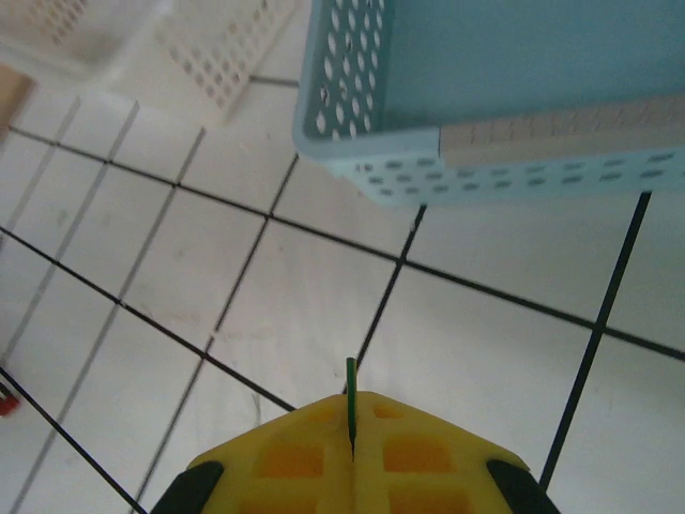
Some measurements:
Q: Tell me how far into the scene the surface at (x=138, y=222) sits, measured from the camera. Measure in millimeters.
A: 338 millimeters
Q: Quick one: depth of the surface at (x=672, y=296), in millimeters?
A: 179 millimeters
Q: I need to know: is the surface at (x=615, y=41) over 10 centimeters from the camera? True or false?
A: true
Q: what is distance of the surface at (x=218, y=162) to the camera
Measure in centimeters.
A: 32.0 centimeters
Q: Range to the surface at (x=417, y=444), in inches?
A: 2.8 inches
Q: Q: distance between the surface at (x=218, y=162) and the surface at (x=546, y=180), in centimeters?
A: 23.0 centimeters
